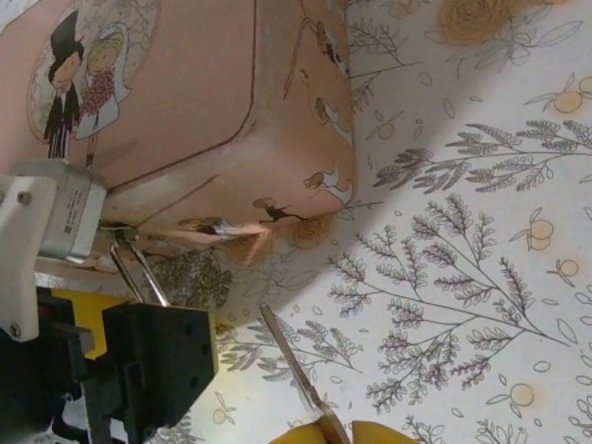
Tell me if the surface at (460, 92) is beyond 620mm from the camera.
Nope
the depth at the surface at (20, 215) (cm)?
About 22.1cm
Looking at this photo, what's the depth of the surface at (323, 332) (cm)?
About 26.1cm
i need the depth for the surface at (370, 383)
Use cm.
About 23.7cm
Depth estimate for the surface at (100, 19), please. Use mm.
About 316mm
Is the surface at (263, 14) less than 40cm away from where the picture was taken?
Yep
